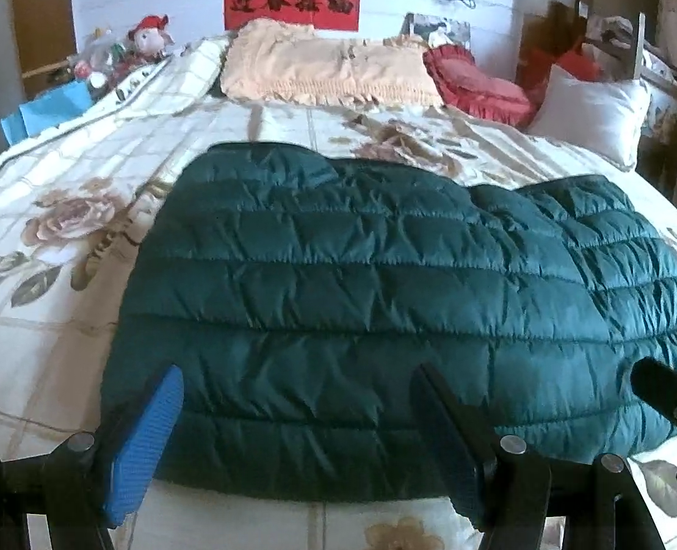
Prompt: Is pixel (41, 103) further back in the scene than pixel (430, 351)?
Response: Yes

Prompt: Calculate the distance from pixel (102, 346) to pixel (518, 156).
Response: Roughly 71.2 cm in a straight line.

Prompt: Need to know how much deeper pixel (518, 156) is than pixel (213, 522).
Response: Around 47.0 cm deeper.

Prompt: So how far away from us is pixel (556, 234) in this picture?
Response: I'd estimate 24.8 cm.

